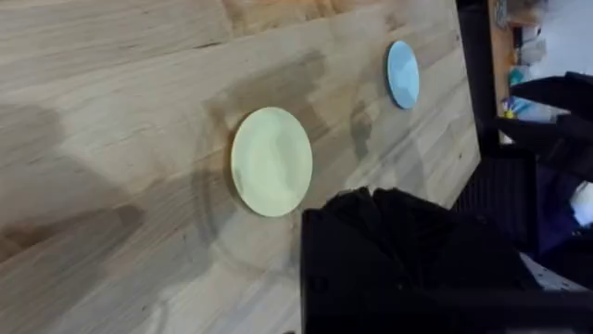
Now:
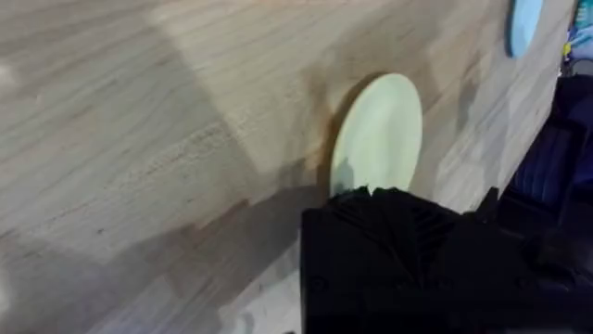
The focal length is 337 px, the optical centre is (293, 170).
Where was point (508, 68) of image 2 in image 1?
[402, 116]
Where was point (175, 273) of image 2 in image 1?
[123, 207]
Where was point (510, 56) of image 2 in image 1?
[400, 107]
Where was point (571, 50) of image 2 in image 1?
[515, 116]
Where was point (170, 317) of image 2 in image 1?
[120, 236]
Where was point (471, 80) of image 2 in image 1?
[361, 121]
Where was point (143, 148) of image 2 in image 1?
[104, 131]
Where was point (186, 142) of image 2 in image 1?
[129, 131]
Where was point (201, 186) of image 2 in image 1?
[139, 158]
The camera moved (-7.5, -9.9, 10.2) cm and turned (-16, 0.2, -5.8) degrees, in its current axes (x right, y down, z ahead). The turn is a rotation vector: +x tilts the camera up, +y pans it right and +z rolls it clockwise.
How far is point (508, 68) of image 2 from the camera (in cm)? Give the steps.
Match in image 1: (402, 116)
Lens distortion: small
With the camera's turn undone = (402, 116) rotated by (16, -0.2, 5.8) degrees = (420, 25)
Disparity in x = 420 - 508 = -88 px
Pixels from centre = 420 - 293 = 127 px
Depth = (focal length × move right - pixels from centre × move ahead) / disparity = (337 × (-7.5) - 127 × 10.2) / (-88) = (-2527.5 - 1295.4) / (-88) = -3822.9 / (-88) = 43.4 cm
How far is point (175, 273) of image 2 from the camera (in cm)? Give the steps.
Match in image 1: (123, 207)
Lens distortion: small
With the camera's turn undone = (123, 207) rotated by (16, -0.2, 5.8) degrees = (121, 94)
Disparity in y = 94 - 273 = -179 px
Pixels from centre = 94 - 170 = -76 px
Depth = (focal length × move down - pixels from centre × move ahead) / disparity = (337 × (-9.9) - (-76) × 10.2) / (-179) = (-3336.3 - (-775.2)) / (-179) = -2561.1 / (-179) = 14.3 cm
